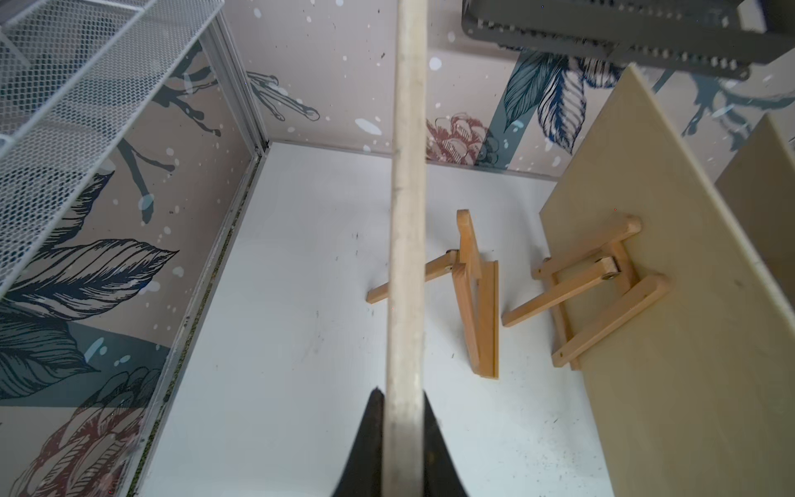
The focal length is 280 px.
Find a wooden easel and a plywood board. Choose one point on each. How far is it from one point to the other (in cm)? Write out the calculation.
Wooden easel: pixel (603, 244), depth ≈ 36.5 cm
Plywood board: pixel (688, 375), depth ≈ 27.1 cm
Offset in the image plane ≈ 12.0 cm
Depth offset = 36.5 - 27.1 = 9.4 cm
Straight-line distance = √(offset in the image plane² + depth offset²) = √(12.0² + 9.4²) = 15.2 cm
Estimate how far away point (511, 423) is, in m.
0.450
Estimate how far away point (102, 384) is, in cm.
37.4
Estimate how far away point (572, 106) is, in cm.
59.4
